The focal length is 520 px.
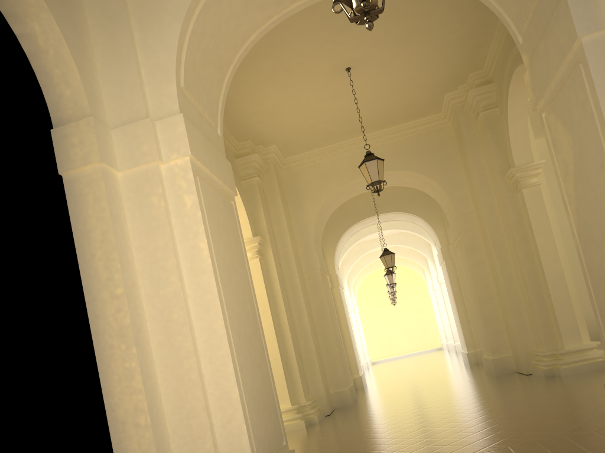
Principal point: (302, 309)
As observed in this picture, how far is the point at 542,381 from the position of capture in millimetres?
9972

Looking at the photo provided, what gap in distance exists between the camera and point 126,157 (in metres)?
4.95

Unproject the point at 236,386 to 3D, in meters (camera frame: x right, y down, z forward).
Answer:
(-0.61, 0.71, 4.77)

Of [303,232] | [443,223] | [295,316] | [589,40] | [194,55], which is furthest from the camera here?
[443,223]

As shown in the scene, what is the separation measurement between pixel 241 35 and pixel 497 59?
21.2ft

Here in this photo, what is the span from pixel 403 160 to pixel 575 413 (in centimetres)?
829

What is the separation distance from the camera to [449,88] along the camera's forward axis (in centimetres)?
1155

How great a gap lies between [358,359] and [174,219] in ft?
46.1

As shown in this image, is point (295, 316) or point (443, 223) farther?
point (443, 223)

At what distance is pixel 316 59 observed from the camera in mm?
9280

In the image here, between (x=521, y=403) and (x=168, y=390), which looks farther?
(x=521, y=403)

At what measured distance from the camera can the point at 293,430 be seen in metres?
10.8

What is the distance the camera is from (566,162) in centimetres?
532

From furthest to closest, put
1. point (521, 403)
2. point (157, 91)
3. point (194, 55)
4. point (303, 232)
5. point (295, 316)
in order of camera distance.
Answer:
1. point (303, 232)
2. point (295, 316)
3. point (521, 403)
4. point (194, 55)
5. point (157, 91)

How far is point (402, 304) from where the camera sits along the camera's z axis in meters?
39.1

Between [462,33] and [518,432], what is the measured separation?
7.32m

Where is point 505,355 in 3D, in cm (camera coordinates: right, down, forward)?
(486, 113, 1240)

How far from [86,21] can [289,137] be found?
7463mm

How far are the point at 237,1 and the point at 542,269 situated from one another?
307 inches

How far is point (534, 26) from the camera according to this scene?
17.3 ft

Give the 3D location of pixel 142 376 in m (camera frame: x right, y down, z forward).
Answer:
(-1.40, 0.59, 4.54)

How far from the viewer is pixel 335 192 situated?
530 inches

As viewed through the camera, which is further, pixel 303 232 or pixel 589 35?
pixel 303 232
